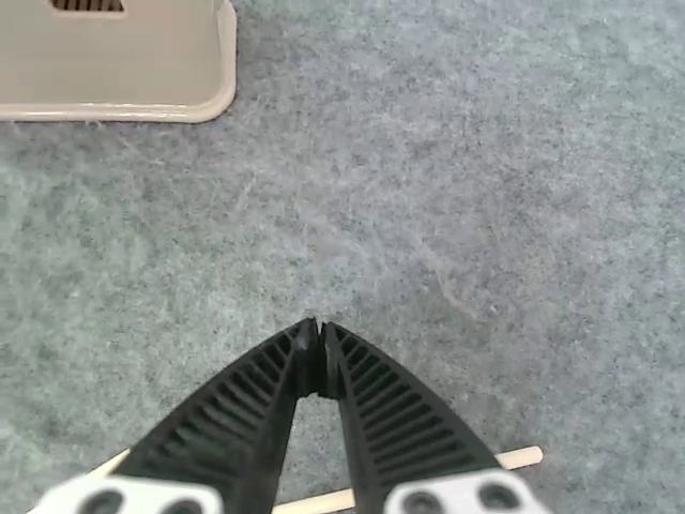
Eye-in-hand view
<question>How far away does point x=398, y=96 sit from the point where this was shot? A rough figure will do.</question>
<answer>about 23 cm</answer>
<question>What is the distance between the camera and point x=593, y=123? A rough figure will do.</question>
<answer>about 23 cm</answer>
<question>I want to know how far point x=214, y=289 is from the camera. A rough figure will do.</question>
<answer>about 19 cm</answer>
